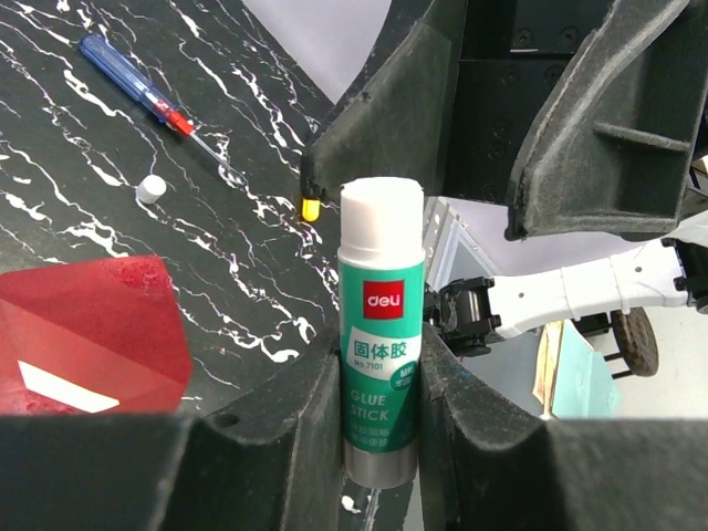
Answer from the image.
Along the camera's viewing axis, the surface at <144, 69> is 50.9 centimeters out.
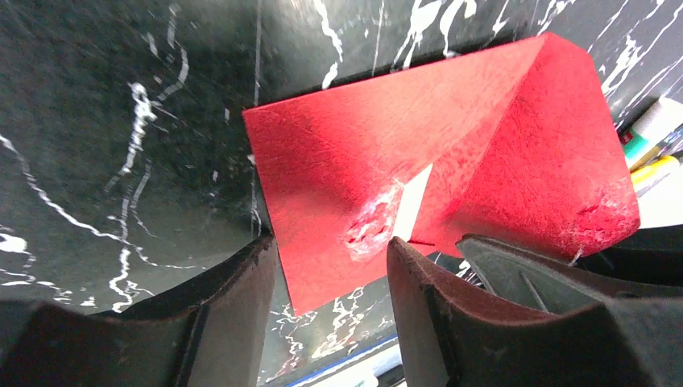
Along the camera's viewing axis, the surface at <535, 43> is 12.5 centimeters out.
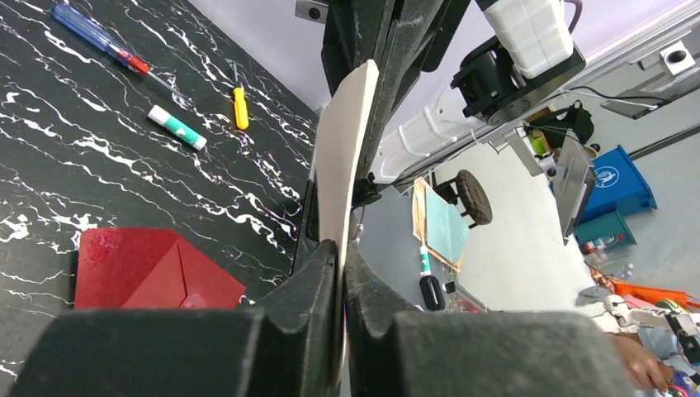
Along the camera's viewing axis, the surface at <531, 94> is 43.5 centimeters out.
